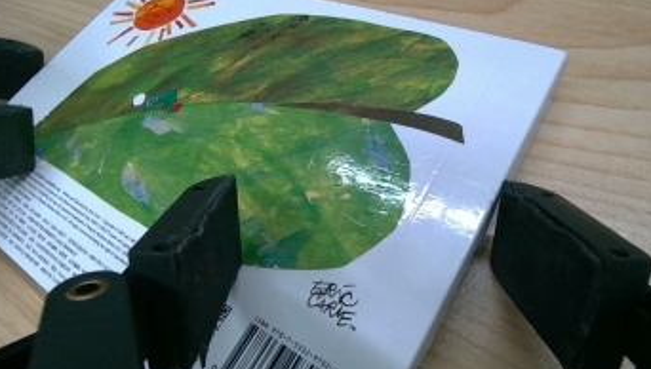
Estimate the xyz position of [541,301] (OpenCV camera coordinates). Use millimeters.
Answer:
(40, 21, 74)

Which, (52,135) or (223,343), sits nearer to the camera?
(223,343)

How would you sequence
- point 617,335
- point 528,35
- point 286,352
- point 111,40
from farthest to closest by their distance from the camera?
point 111,40 → point 528,35 → point 286,352 → point 617,335

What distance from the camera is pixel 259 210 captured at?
0.334 feet

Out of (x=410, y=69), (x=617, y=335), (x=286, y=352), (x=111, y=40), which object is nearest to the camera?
(x=617, y=335)

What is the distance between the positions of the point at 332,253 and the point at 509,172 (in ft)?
0.145

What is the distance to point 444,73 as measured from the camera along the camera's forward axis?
11.1 cm

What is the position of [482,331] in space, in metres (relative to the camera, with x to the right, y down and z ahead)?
(0.038, 0.036, 0.098)

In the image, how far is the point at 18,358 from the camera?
0.062m

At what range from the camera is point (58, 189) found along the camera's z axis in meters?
0.130

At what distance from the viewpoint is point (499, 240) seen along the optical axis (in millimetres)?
88

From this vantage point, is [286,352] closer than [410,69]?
Yes

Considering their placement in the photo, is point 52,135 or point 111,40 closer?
point 52,135

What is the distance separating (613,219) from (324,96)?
83 mm

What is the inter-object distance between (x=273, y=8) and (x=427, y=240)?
0.367 ft

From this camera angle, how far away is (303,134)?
0.111m

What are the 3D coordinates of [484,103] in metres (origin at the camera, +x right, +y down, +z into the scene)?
(0.039, -0.020, 0.102)

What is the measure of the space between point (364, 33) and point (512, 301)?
0.295ft

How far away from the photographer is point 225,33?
0.156 metres

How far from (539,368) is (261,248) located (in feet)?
0.227

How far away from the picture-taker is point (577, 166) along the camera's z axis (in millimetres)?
112

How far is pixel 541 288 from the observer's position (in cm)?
7.4

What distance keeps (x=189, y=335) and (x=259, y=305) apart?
0.96 inches
